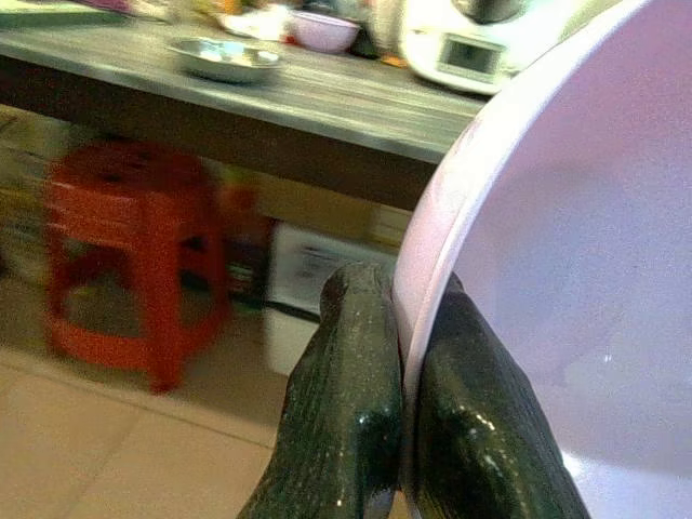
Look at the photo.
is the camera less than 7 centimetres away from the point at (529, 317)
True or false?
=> false
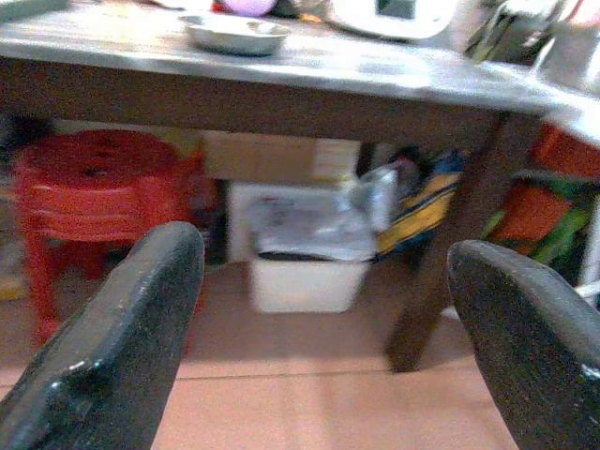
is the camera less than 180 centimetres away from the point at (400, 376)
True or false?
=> true
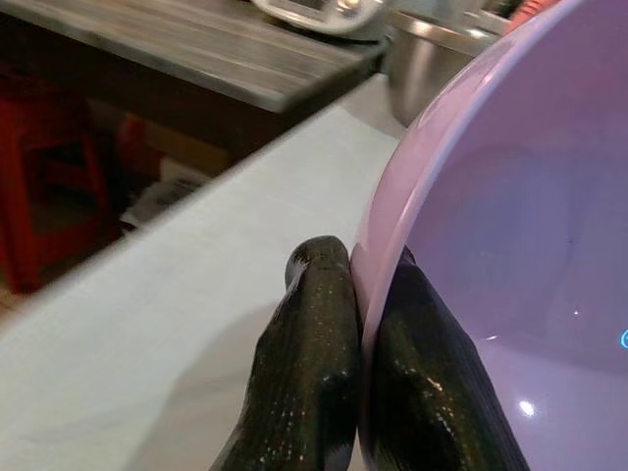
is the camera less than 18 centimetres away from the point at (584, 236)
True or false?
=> true
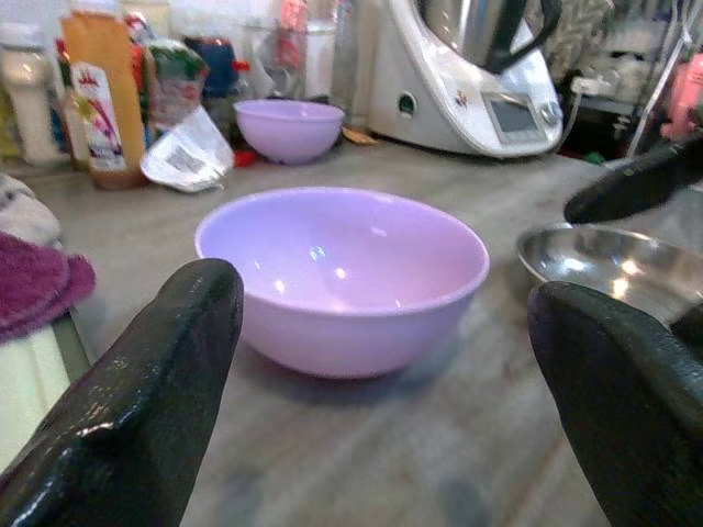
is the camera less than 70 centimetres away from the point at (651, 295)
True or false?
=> true
